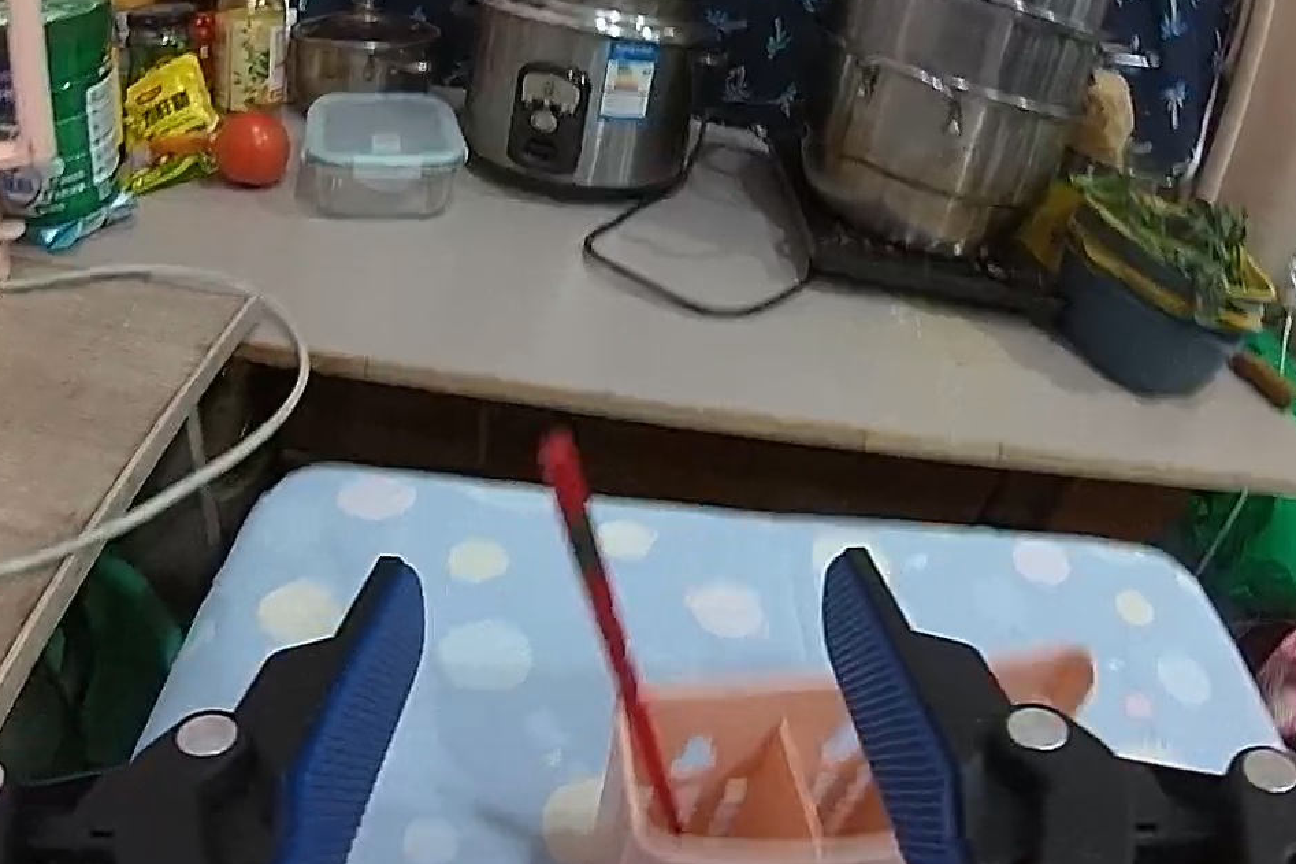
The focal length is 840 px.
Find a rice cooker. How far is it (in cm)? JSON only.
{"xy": [583, 74], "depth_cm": 75.9}
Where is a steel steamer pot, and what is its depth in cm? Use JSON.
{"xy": [960, 88], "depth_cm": 66.8}
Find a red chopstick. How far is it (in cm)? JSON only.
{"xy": [611, 636], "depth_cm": 23.3}
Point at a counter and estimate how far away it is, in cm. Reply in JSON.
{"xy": [481, 307], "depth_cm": 64.7}
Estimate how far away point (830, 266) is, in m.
0.772
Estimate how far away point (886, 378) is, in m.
0.660
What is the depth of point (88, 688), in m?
0.540
